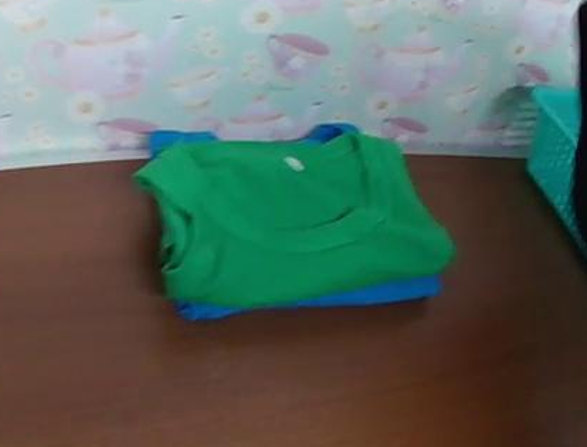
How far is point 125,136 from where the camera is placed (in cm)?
58.5

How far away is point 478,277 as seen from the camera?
0.570 m

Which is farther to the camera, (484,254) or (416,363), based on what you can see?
(484,254)

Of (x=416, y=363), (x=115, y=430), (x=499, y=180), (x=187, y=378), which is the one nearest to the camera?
(x=115, y=430)

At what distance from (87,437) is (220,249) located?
16.9 centimetres

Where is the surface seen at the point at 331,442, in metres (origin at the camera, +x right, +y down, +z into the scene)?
(0.030, 0.158, 0.417)

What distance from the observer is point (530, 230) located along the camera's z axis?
645 mm

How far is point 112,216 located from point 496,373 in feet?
1.205

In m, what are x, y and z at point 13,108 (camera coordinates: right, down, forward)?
(-0.261, -0.115, 0.514)

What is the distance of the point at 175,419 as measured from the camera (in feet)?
1.313

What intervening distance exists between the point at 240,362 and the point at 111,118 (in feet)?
0.910

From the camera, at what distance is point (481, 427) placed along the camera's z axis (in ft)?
1.492

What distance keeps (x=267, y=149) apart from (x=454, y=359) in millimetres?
247

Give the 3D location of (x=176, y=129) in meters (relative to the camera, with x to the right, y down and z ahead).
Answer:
(-0.111, -0.091, 0.565)

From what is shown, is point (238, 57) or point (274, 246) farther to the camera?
point (238, 57)

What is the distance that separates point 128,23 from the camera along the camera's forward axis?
1.620 feet

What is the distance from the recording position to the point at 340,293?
0.485 metres

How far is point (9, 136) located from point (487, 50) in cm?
52.2

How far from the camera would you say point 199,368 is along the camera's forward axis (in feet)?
1.417

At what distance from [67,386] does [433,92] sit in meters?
0.499

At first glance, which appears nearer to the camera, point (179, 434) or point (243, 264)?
point (179, 434)

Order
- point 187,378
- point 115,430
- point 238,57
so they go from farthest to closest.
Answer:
1. point 238,57
2. point 187,378
3. point 115,430

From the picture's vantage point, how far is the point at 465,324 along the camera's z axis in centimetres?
52.6
